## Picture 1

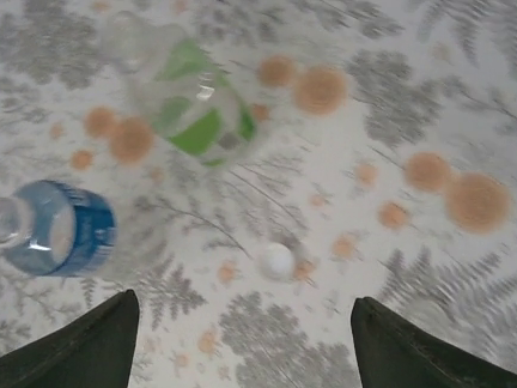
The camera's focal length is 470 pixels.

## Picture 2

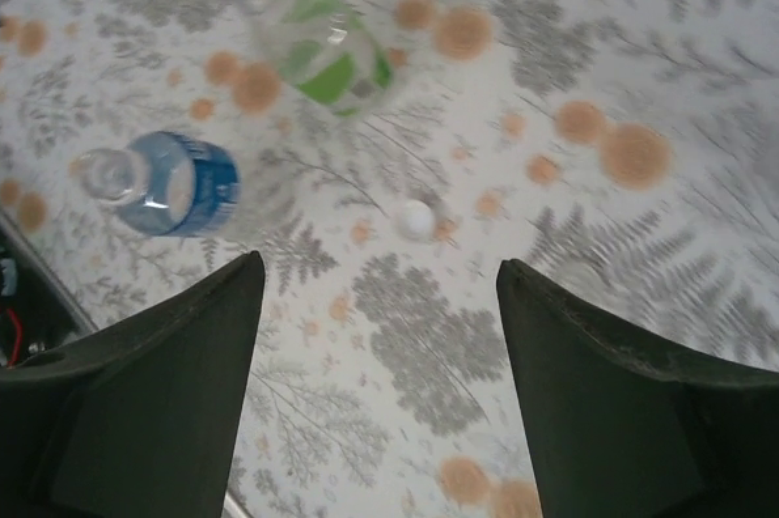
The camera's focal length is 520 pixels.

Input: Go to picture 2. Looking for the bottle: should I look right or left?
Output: left
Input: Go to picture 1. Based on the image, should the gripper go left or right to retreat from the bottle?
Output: right
